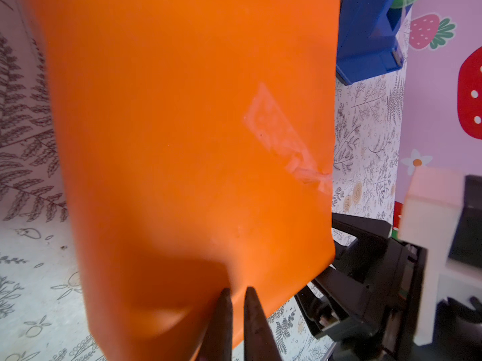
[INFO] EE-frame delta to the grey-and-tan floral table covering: 4 in left; 1 in down; 0 in forward
